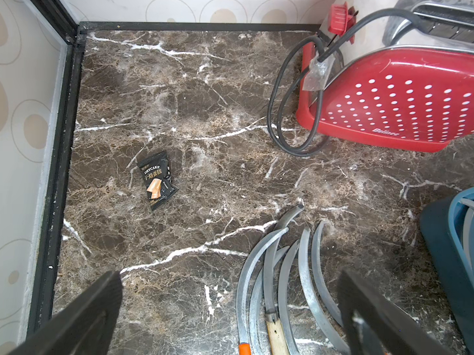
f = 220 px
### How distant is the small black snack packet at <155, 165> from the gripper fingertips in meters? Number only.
0.291

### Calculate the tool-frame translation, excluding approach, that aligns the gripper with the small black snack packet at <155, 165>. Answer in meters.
left by 0.121 and down by 0.082

